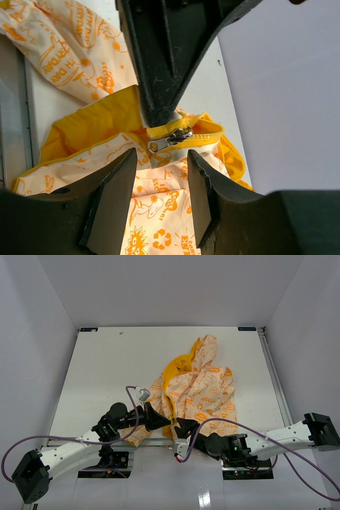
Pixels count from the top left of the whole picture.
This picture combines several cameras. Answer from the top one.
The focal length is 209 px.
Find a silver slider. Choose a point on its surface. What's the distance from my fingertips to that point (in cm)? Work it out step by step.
Where the fingertips would meet: pixel (161, 153), depth: about 14.9 cm
Silver slider: pixel (171, 140), depth: about 14.9 cm
Forward = object depth - fingertip depth = 14.9 - 14.9 = 0.0 cm
Right of the fingertips: about 0.7 cm
Down from the fingertips: about -1.0 cm
Distance = sqrt(forward^2 + right^2 + down^2) = sqrt(0.0^2 + 0.7^2 + (-1.0)^2) = 1.2 cm
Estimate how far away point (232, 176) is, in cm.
45.0
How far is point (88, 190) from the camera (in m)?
0.07
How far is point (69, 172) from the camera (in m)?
0.22
